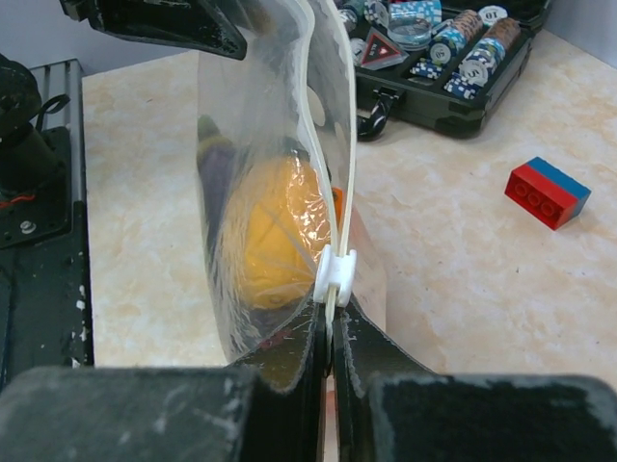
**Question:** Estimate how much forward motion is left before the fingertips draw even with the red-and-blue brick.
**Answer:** roughly 20.6cm

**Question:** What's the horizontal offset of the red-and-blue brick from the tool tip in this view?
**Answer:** right by 19.4cm

